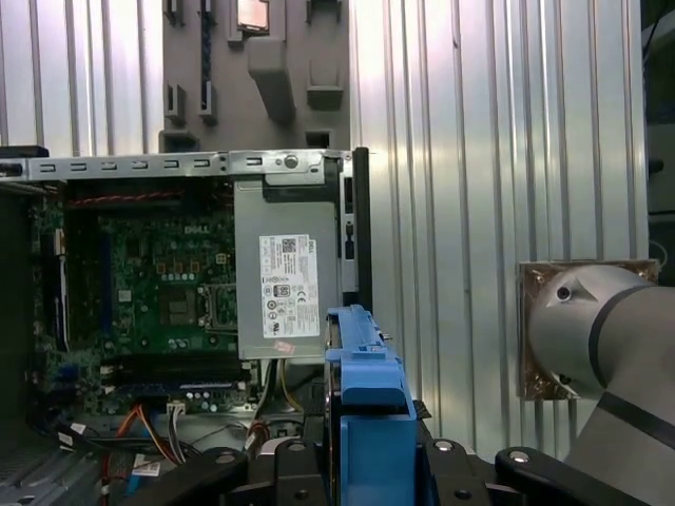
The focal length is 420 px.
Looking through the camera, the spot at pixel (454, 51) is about 0.48 metres away.
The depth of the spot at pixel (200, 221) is 0.46 metres.
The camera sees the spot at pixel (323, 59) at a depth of 0.47 metres.
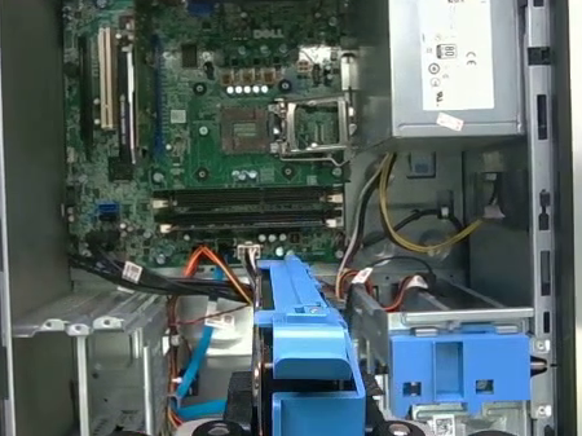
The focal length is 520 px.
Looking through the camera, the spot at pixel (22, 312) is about 0.33 metres away.
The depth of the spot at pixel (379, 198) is 0.43 metres.
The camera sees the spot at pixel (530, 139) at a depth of 0.31 metres.
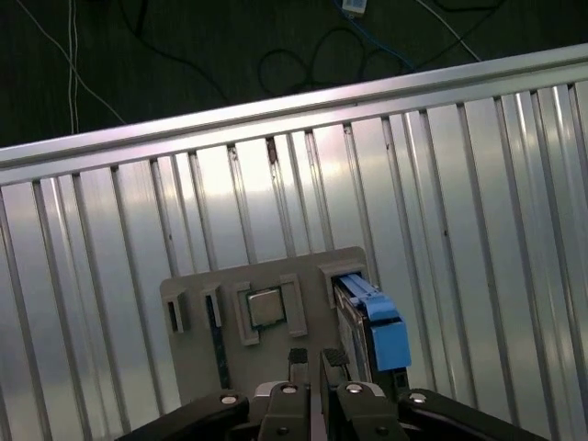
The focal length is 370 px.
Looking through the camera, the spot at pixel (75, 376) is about 0.37 metres away.
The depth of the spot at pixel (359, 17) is 1.20 metres.
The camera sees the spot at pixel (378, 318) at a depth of 0.21 metres.
